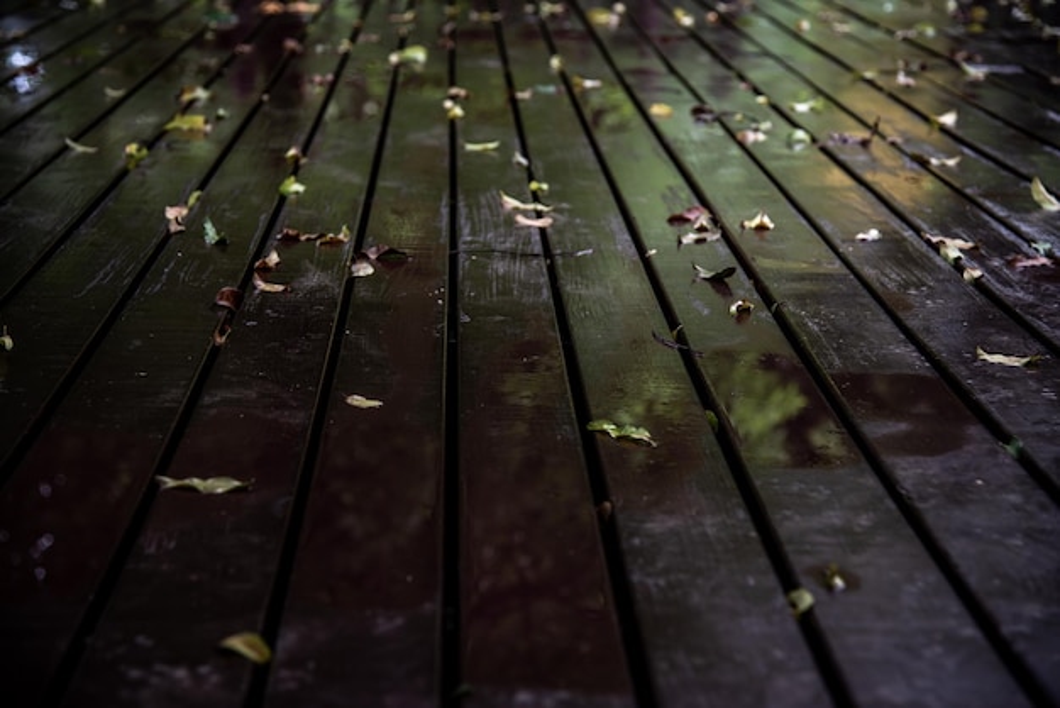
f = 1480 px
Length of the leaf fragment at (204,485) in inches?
2.8
